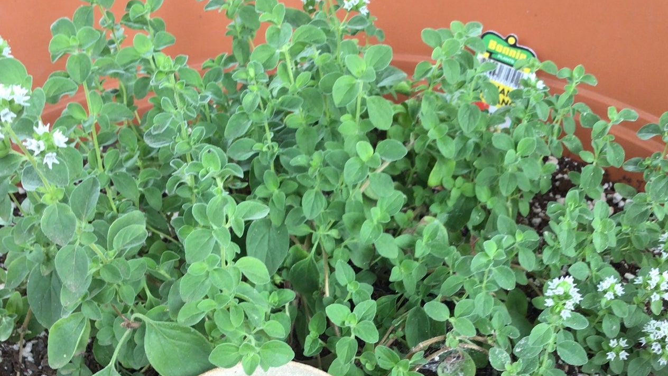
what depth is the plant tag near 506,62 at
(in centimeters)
62.0 centimeters
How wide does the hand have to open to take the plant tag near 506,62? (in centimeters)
3.9 centimeters
